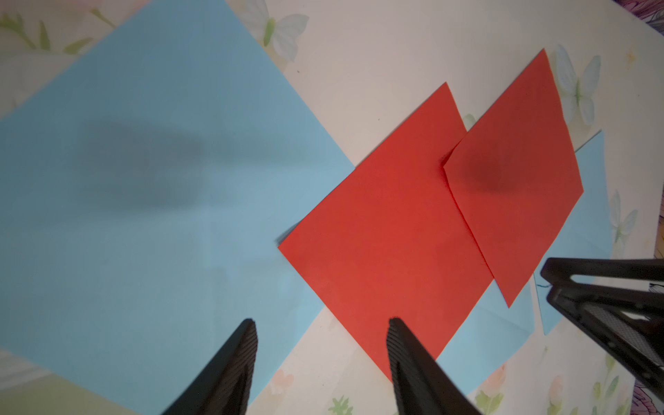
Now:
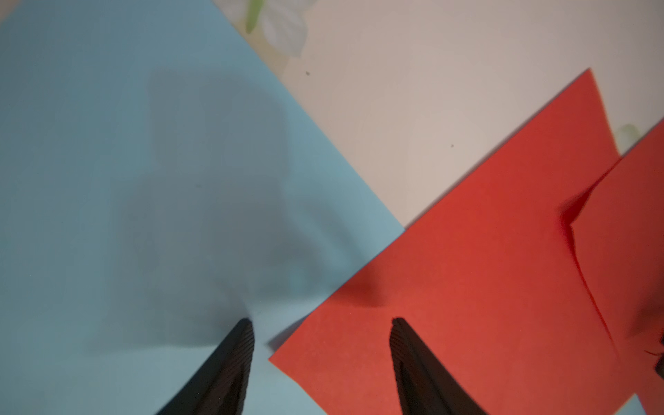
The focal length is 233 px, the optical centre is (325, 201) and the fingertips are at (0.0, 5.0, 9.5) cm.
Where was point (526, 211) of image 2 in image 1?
[420, 160]
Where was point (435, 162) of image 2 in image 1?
[369, 128]
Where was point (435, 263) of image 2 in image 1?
[374, 189]
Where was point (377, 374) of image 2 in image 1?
[344, 263]
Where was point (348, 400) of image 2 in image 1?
[326, 280]
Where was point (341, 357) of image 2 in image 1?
[321, 250]
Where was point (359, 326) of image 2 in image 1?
[332, 230]
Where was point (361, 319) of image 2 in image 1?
[333, 225]
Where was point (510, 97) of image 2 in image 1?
[406, 95]
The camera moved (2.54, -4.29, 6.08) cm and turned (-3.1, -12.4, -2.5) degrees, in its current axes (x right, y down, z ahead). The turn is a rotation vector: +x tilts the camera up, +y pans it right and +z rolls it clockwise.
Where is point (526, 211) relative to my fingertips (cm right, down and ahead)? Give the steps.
Match in image 1: (420, 160)
Lens distortion: small, but non-square pixels can throw off triangulation
Depth ~ 11.4 cm
Right of the camera = (x - centre x) * depth / focal length = (526 - 325) * 11.4 / 233 = 9.8 cm
Down from the camera = (y - centre y) * depth / focal length = (211 - 201) * 11.4 / 233 = 0.5 cm
From the fingertips = (right, down, depth) - fingertips = (9.8, 0.5, 11.4) - (0.0, 5.0, 9.5) = (9.8, -4.5, 1.9) cm
Between the fingers? no
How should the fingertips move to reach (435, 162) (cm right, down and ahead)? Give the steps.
Match in image 1: (369, 128)
Lens distortion: small, but non-square pixels can throw off triangulation
Depth ~ 10.2 cm
Right of the camera = (x - centre x) * depth / focal length = (435 - 325) * 10.2 / 233 = 4.8 cm
Down from the camera = (y - centre y) * depth / focal length = (162 - 201) * 10.2 / 233 = -1.7 cm
From the fingertips = (right, down, depth) - fingertips = (4.8, -1.7, 10.2) - (0.0, 5.0, 9.5) = (4.8, -6.7, 0.7) cm
Between the fingers? no
